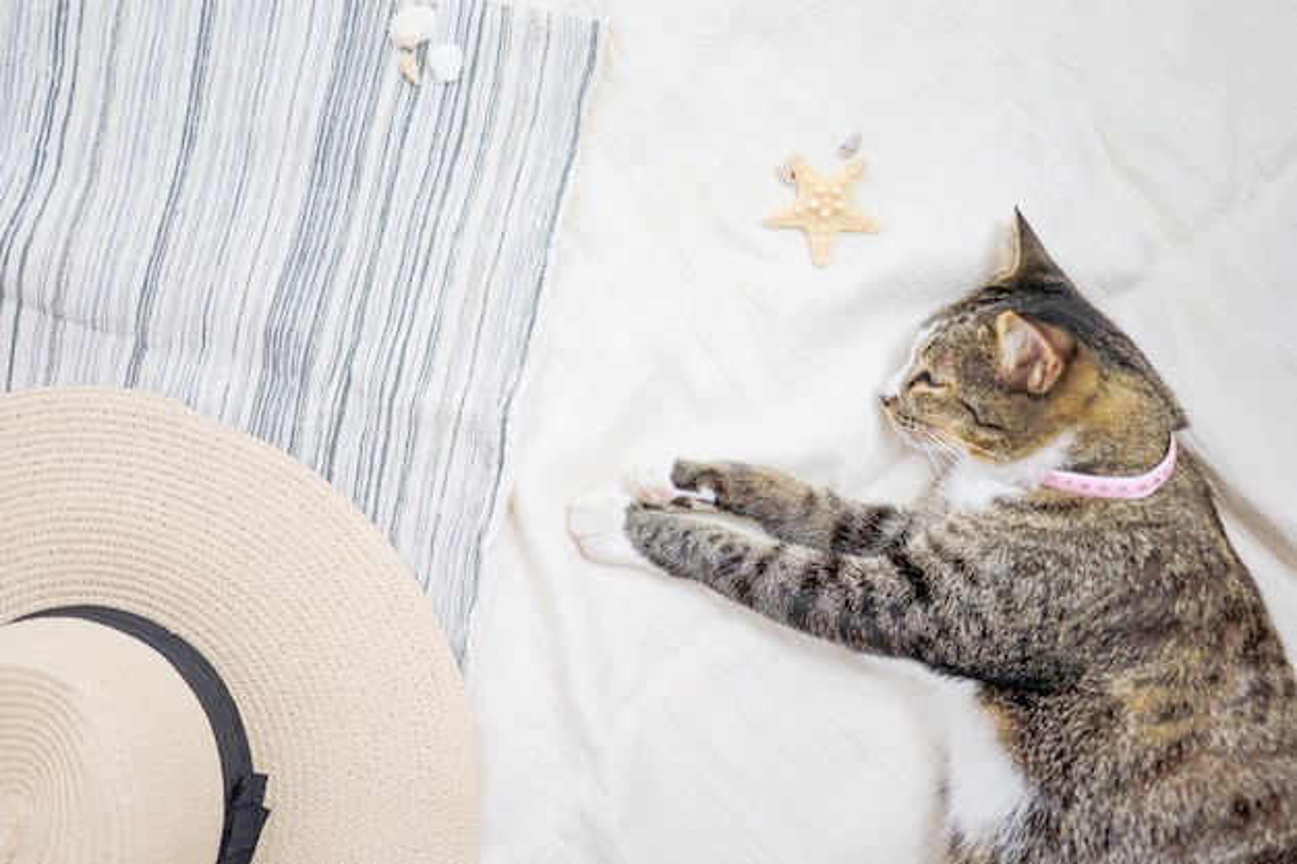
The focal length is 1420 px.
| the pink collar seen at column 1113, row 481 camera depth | 0.61 metres. |
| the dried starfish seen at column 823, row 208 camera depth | 0.67 metres. |
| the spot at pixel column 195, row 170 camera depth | 0.67 metres. |
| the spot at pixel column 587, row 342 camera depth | 0.68 metres. |
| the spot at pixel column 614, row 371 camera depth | 0.67 metres. |
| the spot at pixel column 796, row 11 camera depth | 0.68 metres. |
